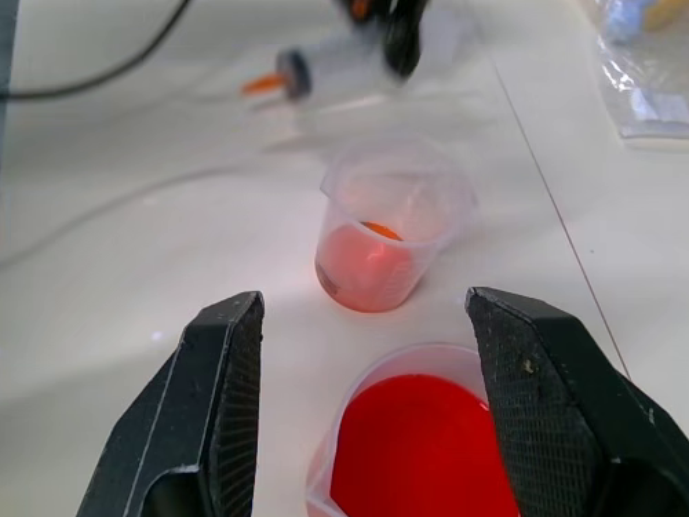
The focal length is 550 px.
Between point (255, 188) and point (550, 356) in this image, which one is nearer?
point (550, 356)

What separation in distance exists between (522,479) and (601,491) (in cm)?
1.9

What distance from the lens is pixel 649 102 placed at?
0.489m

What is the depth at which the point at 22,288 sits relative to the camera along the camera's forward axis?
304 millimetres

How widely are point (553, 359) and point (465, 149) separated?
37.1 cm

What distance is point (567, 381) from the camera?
2.64 inches

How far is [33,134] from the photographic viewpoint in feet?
1.170

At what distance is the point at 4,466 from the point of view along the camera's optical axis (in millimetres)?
258

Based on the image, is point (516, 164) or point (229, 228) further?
point (516, 164)

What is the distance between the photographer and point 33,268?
0.312 meters

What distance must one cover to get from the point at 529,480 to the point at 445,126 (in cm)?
38.2

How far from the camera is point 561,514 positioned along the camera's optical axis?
0.220 feet

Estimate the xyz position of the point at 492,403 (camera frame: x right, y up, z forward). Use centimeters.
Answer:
(2.6, -2.5, 9.5)

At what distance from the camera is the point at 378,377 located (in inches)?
8.56

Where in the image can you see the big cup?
(422,485)

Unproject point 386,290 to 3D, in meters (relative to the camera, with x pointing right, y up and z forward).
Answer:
(0.024, -0.019, 0.317)

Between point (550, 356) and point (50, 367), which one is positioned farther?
point (50, 367)

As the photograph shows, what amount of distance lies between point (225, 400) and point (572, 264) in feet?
1.203
